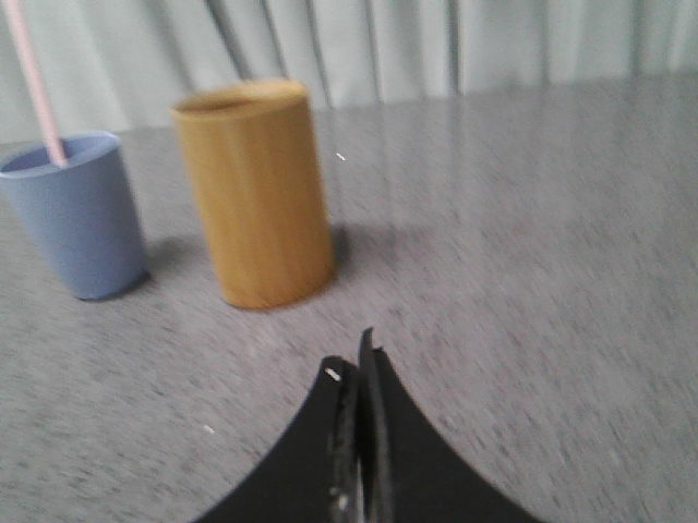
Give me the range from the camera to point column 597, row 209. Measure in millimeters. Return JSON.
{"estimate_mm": 395}

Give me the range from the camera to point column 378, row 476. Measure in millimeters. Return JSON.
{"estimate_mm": 73}

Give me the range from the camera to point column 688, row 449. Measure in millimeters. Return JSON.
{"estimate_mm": 217}

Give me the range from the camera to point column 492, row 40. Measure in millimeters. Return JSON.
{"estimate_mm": 693}

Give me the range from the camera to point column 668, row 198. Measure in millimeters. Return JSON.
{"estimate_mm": 393}

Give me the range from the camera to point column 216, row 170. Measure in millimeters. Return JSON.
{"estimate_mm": 298}

